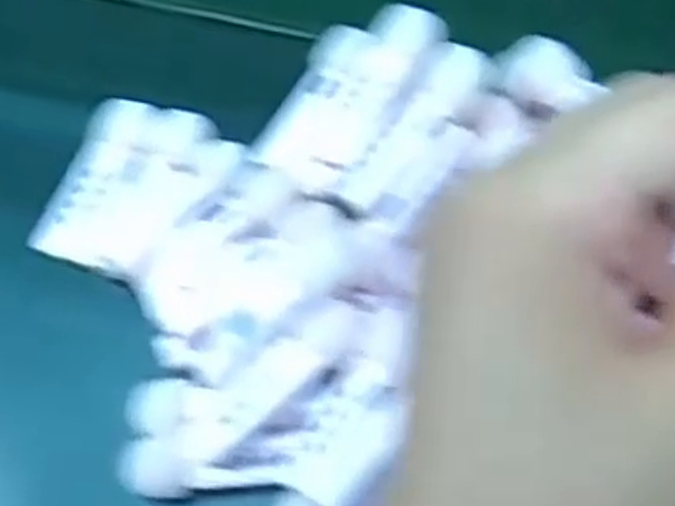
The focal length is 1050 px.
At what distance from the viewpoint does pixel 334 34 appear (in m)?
0.383

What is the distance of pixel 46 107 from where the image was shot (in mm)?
476

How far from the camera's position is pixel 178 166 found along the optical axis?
379 millimetres

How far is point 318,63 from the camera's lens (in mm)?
380

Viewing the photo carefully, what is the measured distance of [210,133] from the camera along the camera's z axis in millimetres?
387

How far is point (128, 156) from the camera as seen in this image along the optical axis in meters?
0.381

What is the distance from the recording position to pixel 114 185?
38.0 cm

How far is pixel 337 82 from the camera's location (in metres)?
0.375

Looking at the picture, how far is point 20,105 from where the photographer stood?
1.551ft
